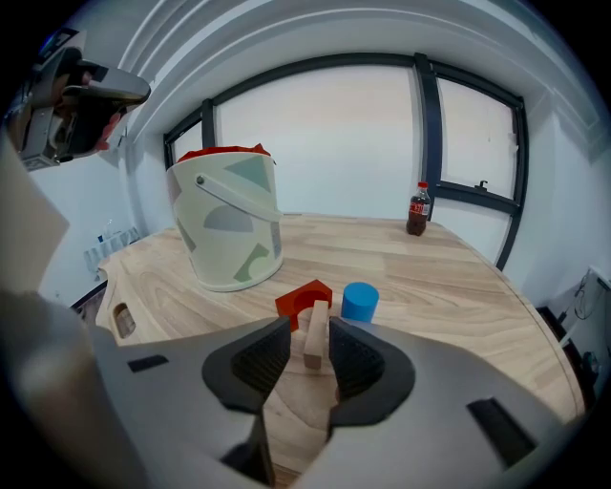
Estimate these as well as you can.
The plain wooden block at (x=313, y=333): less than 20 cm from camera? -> Yes.
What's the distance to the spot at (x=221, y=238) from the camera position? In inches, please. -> Depth: 6.8 in.
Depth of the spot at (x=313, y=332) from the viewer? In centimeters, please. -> Depth: 11.6 cm.
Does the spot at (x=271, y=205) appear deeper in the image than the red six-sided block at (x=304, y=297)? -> Yes.
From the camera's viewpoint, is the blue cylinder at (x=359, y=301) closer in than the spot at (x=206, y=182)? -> Yes.
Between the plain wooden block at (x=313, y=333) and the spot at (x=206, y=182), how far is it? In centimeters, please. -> Straight line: 19.6 cm.
